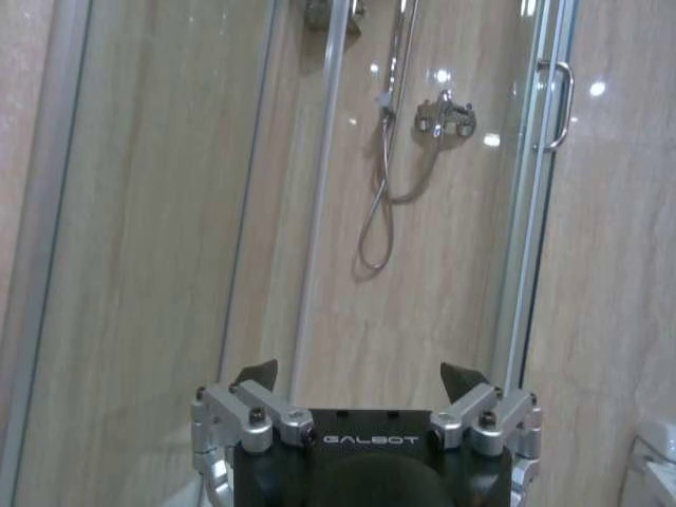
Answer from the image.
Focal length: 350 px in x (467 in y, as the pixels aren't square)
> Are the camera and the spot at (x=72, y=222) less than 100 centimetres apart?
Yes
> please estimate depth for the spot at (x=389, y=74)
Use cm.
129.8 centimetres
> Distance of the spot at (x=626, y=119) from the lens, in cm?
109.3 centimetres
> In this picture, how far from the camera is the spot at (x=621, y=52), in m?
1.110 metres
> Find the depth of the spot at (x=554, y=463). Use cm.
107.3 centimetres
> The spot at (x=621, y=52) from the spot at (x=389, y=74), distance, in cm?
74.2 centimetres
